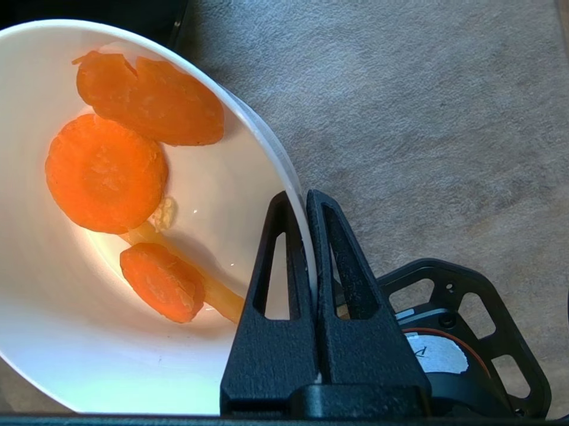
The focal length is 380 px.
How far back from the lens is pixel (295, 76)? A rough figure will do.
approx. 30 in
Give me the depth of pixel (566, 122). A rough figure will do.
approx. 29 in
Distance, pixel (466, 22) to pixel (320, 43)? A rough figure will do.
approx. 11 in
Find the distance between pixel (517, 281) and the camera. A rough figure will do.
approx. 32 in
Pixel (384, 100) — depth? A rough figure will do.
approx. 30 in
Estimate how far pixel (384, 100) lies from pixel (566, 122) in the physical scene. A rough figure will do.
approx. 14 in
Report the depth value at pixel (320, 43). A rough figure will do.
approx. 29 in
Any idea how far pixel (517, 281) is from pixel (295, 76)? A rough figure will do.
approx. 25 in
